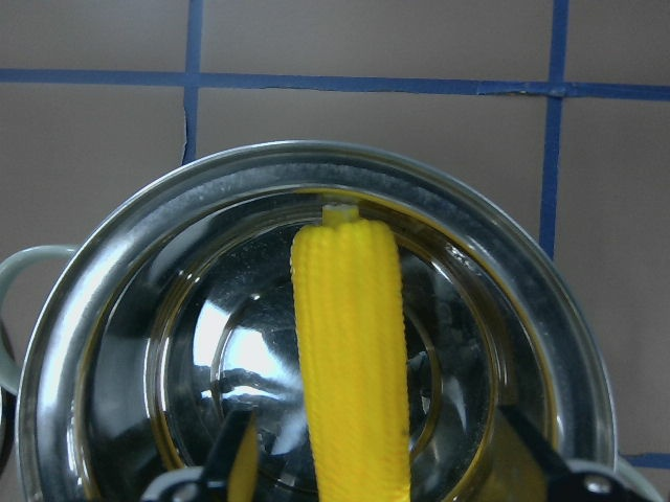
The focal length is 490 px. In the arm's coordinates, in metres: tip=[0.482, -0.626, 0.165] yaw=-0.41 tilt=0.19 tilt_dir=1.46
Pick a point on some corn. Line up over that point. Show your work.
Corn: pixel (352, 356)
Where the gripper would land: (373, 384)
Gap right in the picture ≈ -0.010 m
Gap up in the picture ≈ 0.014 m
Picture right, in the arm's axes = (cos(yaw), sin(yaw)) = (cos(-0.41), sin(-0.41)) = (0.917, -0.399)
Picture up, in the arm's axes = (-sin(yaw), cos(yaw)) = (0.399, 0.917)
Move = gap right · picture right + gap up · picture up = -0.010 · (0.917, -0.399) + 0.014 · (0.399, 0.917) = (-0.004, 0.017) m
Target = tip + move = (0.482, -0.626) + (-0.004, 0.017) = (0.478, -0.609) m
Distance to move = √((-0.004)² + 0.017²) = 0.017 m
Lined up before the move (within 0.02 m)? 0.017 < 0.02, so yes
